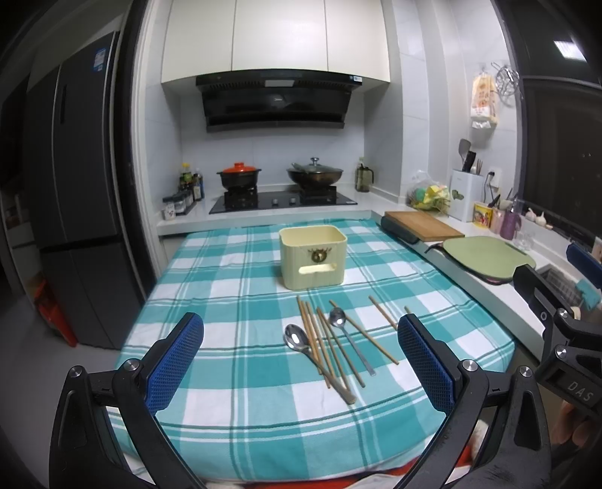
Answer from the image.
what depth is the surface at (356,105) at
Report lengths in mm. Digits only.
=> 1387
am i right that the surface at (293,437) is further from camera than the surface at (259,94)
(Y/N)
=> N
From the camera, how far is the surface at (420,303) (mm)? Digits only.
=> 510
The surface at (432,145) closer than the surface at (216,166)? (Y/N)
=> Y
Need depth of the surface at (429,384) from the camera. Report lengths in mm. Digits only.
=> 70
